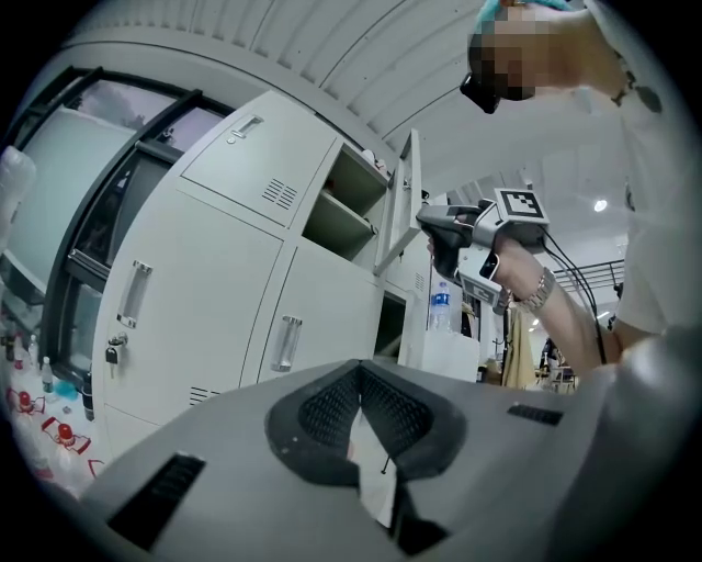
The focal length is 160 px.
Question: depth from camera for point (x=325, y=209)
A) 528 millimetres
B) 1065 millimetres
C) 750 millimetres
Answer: A

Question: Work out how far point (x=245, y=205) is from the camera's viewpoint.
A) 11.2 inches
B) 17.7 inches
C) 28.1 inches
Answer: A

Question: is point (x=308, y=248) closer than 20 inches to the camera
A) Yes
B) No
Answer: A

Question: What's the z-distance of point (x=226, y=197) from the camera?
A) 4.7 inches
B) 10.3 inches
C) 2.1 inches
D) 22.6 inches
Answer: B

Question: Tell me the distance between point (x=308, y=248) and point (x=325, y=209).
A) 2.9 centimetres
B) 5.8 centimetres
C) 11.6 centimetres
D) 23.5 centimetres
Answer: D

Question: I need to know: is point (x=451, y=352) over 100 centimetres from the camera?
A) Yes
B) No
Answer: B

